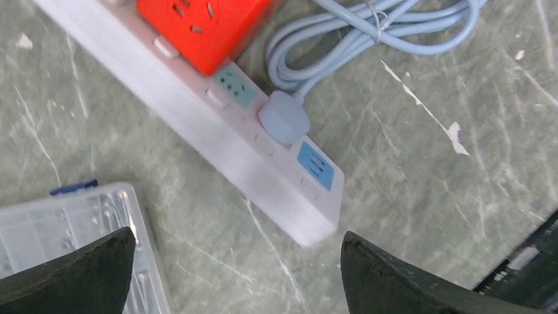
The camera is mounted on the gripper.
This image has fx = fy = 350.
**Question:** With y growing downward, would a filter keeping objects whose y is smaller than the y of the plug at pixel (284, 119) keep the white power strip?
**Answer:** no

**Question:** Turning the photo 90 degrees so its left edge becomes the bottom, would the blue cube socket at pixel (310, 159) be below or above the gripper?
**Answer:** above

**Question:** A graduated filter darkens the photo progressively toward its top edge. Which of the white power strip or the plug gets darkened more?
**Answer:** the plug

